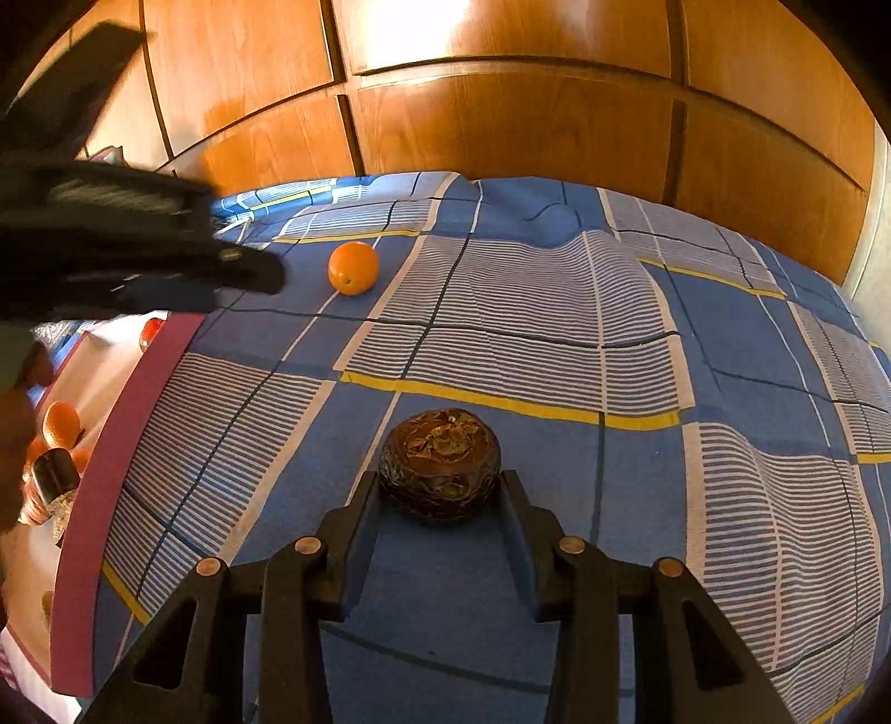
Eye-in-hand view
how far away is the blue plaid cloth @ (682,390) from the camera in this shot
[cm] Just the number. 12.6
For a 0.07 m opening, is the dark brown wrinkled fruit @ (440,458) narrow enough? Yep.
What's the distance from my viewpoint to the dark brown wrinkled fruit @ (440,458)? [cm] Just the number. 11.1
